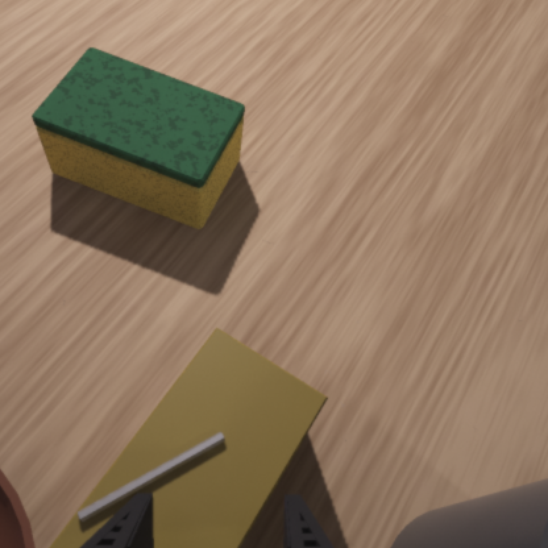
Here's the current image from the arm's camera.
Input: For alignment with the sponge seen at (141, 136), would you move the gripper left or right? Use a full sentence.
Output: For alignment with the sponge seen at (141, 136), the direction of travel is left.
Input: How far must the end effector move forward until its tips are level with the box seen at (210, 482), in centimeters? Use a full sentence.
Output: Moving straight along its axis, the tool tip reaches the level of the box seen at (210, 482) after 2.0 centimeters.
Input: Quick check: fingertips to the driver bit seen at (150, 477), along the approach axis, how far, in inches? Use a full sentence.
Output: For the fingertips to be even with the driver bit seen at (150, 477), the arm must advance 0.6 inches.
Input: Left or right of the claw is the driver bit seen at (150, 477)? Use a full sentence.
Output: To reach the driver bit seen at (150, 477), the hand has to go left.
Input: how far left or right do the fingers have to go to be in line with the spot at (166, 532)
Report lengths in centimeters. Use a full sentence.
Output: Lining my fingers up with the spot at (166, 532) takes a sideways move of 1.8 centimeters left.
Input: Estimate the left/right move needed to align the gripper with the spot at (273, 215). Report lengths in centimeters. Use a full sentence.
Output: Seen from the wrist camera, the spot at (273, 215) is offset from the fingertips by 1.8 centimeters right.
